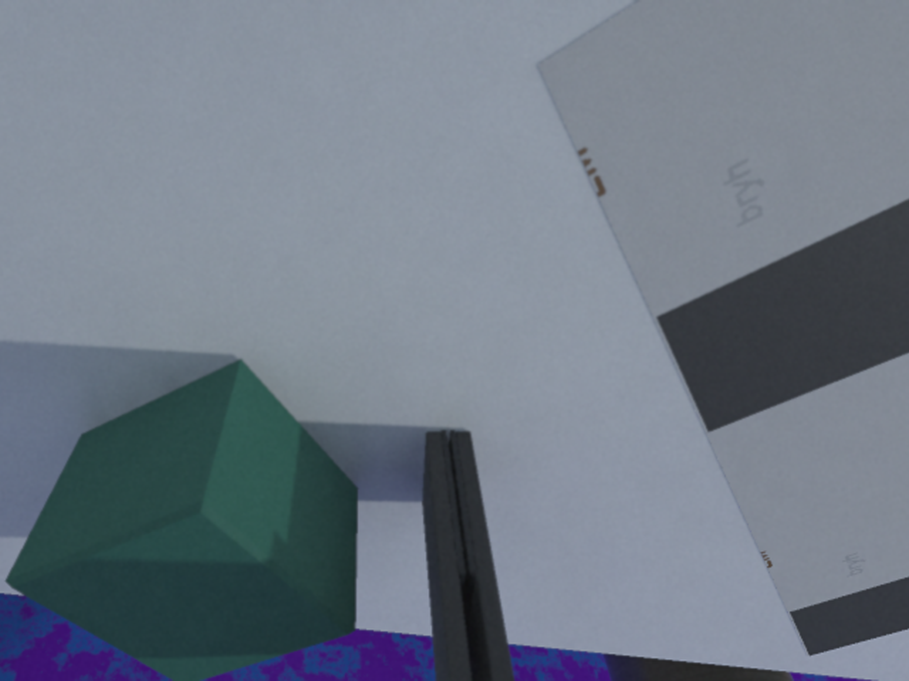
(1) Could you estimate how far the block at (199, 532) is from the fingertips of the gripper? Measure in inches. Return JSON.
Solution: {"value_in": 2.3}
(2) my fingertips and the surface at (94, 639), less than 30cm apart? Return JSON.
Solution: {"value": false}
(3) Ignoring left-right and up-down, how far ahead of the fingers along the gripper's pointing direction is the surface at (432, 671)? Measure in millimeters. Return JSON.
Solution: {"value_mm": 140}
